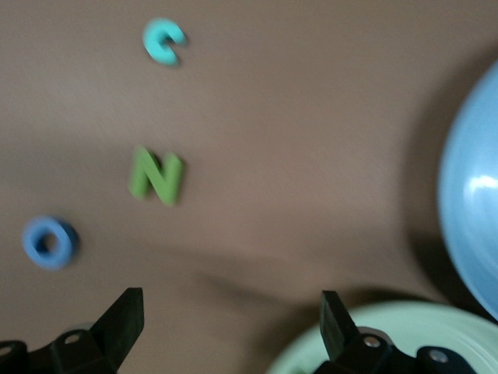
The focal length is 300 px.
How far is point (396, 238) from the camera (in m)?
0.20
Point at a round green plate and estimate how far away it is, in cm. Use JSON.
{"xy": [415, 325], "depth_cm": 18.7}
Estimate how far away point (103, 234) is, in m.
0.21
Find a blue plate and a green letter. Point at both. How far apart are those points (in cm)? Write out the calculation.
Blue plate: pixel (469, 164), depth ≈ 18.1 cm
Green letter: pixel (148, 173), depth ≈ 19.6 cm
Offset in the image plane ≈ 20.0 cm
Depth offset = 19.6 - 18.1 = 1.5 cm
Total distance = √(offset in the image plane² + depth offset²) = √(20.0² + 1.5²) = 20.1 cm
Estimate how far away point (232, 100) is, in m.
0.20
